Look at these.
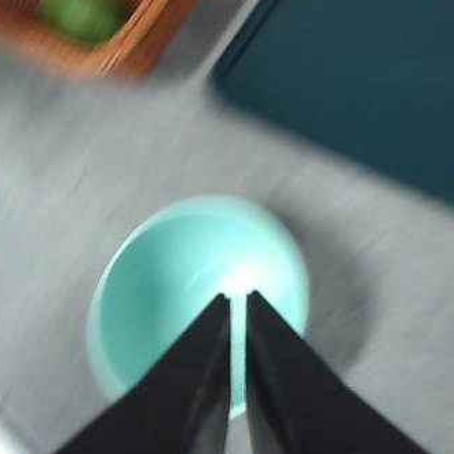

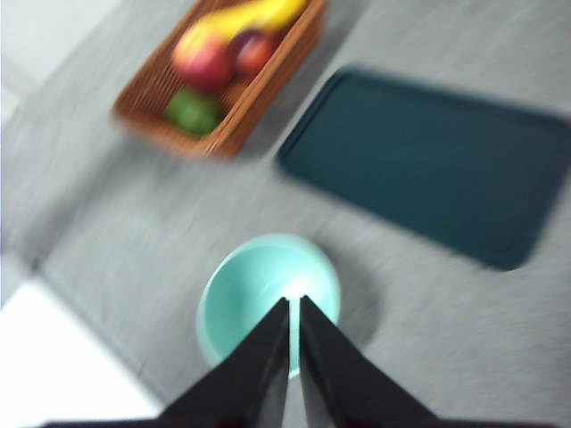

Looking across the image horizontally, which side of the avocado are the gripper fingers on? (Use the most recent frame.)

right

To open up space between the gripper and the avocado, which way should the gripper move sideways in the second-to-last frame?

right

